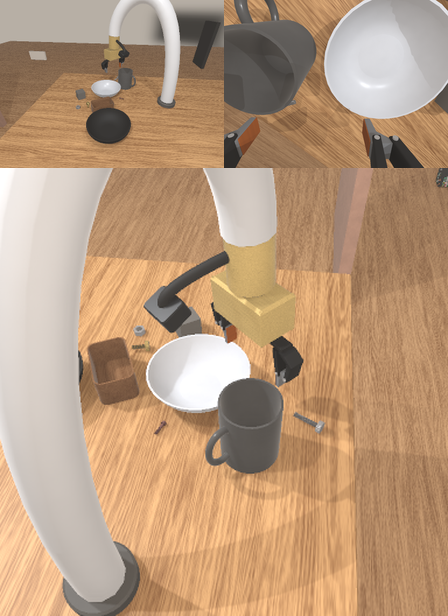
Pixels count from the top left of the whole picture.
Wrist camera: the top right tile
Judging by eye, the bowl at pixel <388, 57> is 0.227 m from the camera.
The spot at pixel <249, 154> lies at roughly 1.472 m from the camera.
The vector from the spot at pixel <312, 97> to the mug at pixel <263, 62> has a length of 0.099 m.
The estimated depth of the mug at pixel <263, 62> from the camera is 0.226 m.
